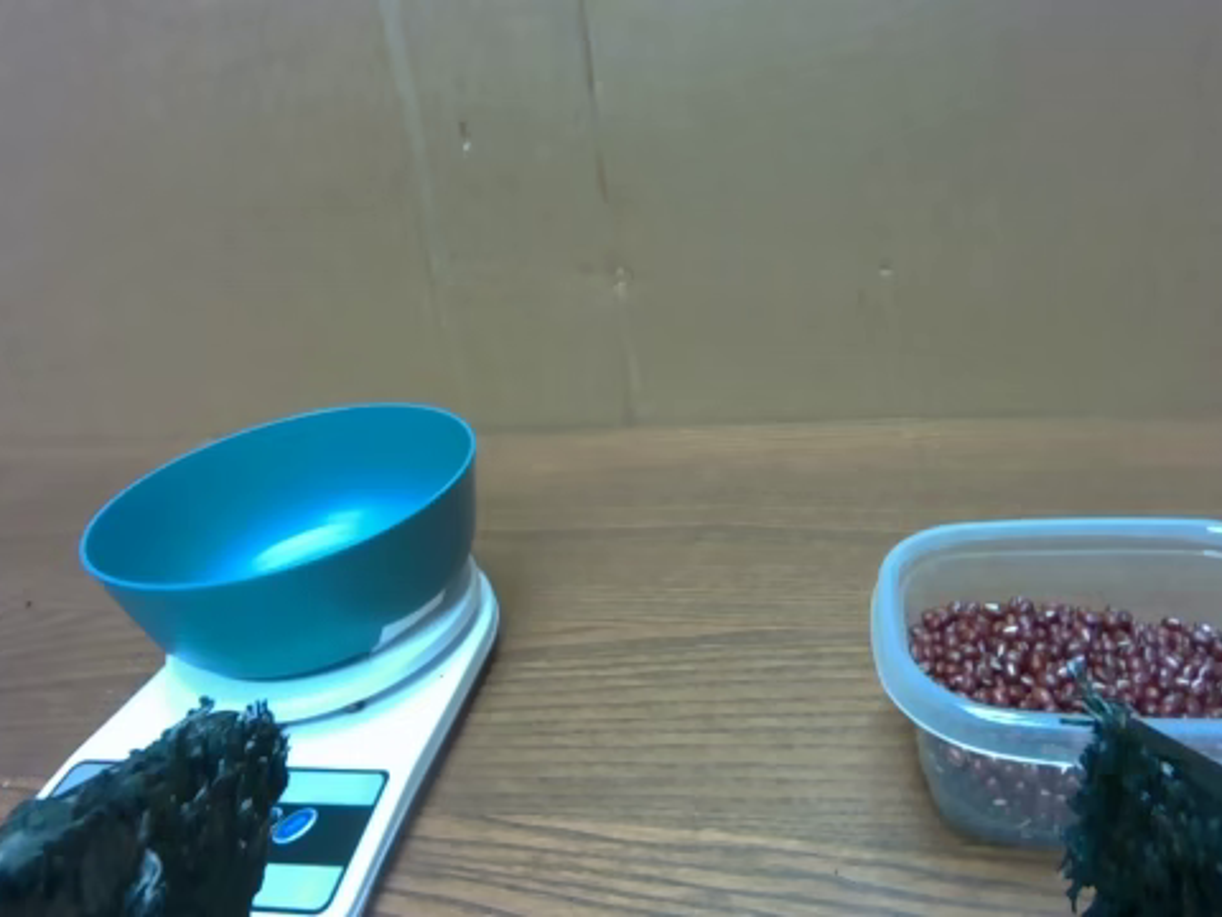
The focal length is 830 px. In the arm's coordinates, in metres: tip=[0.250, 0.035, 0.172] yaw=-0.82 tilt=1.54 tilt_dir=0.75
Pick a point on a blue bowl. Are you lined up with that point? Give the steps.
Blue bowl: pixel (291, 536)
Going straight down, the gripper lands: below the picture
Error right in the picture ~ -0.227 m
Error up in the picture ~ 0.302 m
Picture right, in the arm's axes = (cos(yaw), sin(yaw)) = (cos(-0.82), sin(-0.82)) = (0.682, -0.731)
Picture up, in the arm's axes = (-sin(yaw), cos(yaw)) = (0.731, 0.682)
Move = error right * picture right + error up * picture up = -0.227 * (0.682, -0.731) + 0.302 * (0.731, 0.682) = (0.066, 0.372) m
New position = tip + move = (0.250, 0.035) + (0.066, 0.372) = (0.316, 0.407) m
Length of the move = sqrt(0.066**2 + 0.372**2) = 0.378 m
Lined up (within 0.02 m)? 0.378 >= 0.02, so no
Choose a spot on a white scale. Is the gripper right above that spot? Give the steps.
White scale: pixel (370, 714)
Going straight down, the gripper lands: below the picture
Error right in the picture ~ -0.150 m
Error up in the picture ~ 0.189 m
Picture right, in the arm's axes = (cos(yaw), sin(yaw)) = (cos(-0.82), sin(-0.82)) = (0.682, -0.731)
Picture up, in the arm's axes = (-sin(yaw), cos(yaw)) = (0.731, 0.682)
Move = error right * picture right + error up * picture up = -0.150 * (0.682, -0.731) + 0.189 * (0.731, 0.682) = (0.036, 0.239) m
New position = tip + move = (0.250, 0.035) + (0.036, 0.239) = (0.286, 0.274) m
Length of the move = sqrt(0.036**2 + 0.239**2) = 0.242 m
Lined up (within 0.02 m)? 0.242 >= 0.02, so no
